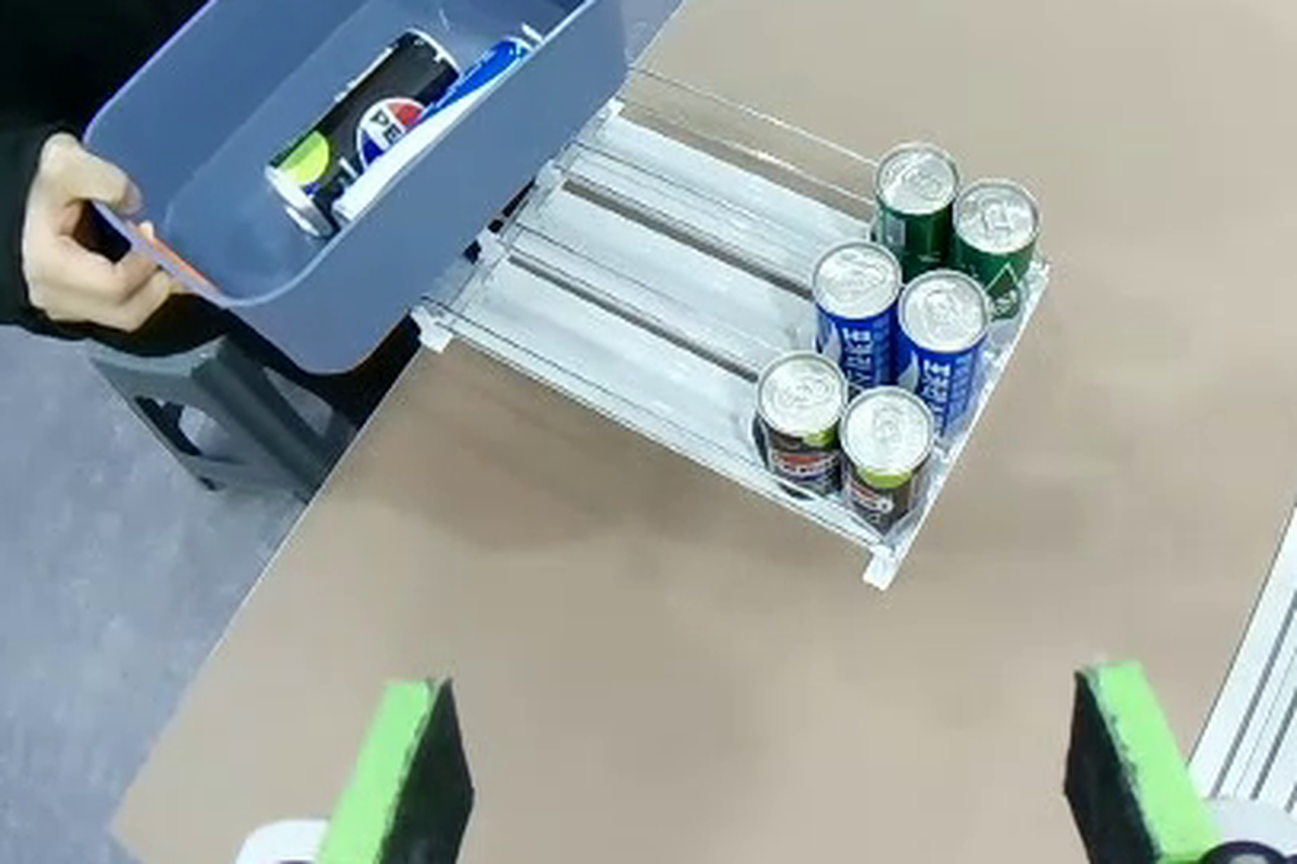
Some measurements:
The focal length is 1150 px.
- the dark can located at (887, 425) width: 1.8 in
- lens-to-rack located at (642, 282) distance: 32.2 in
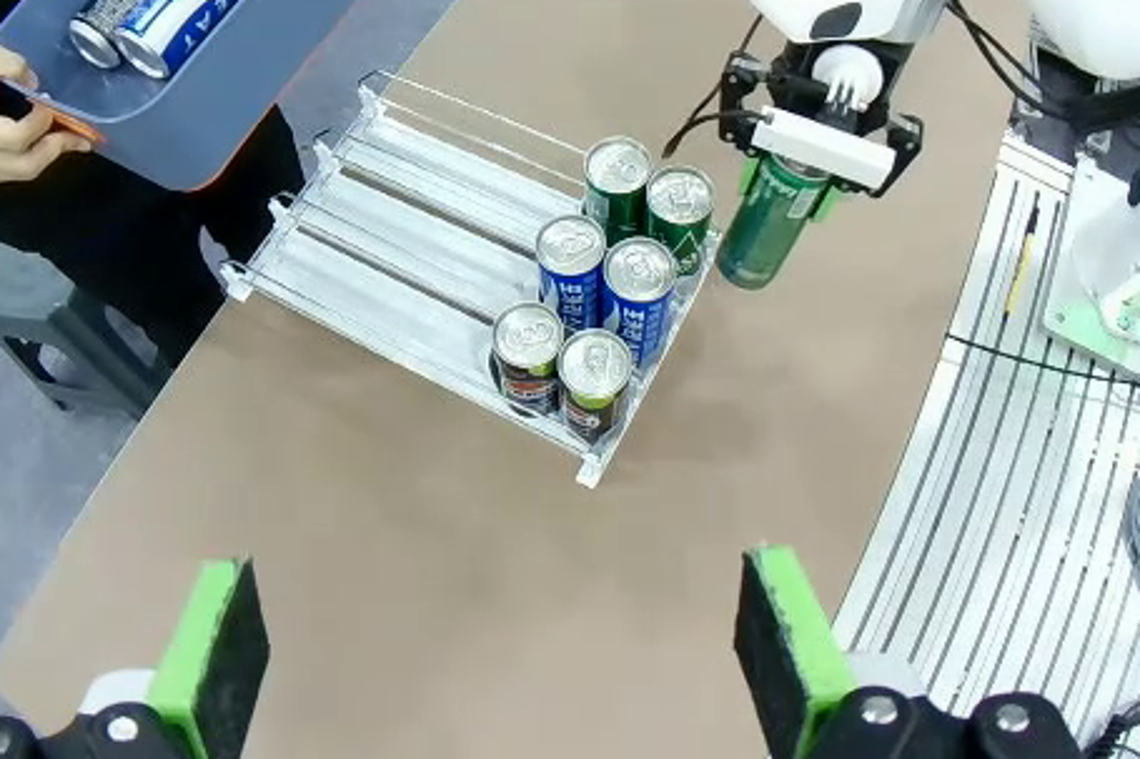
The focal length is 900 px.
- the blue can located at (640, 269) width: 1.8 in
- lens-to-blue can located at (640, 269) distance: 24.9 in
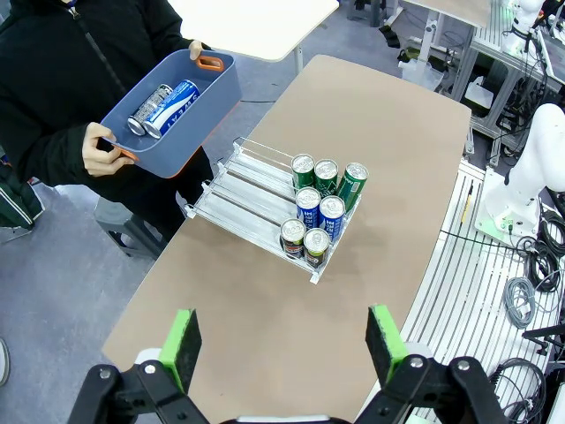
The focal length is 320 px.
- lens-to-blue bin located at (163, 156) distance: 21.5 in
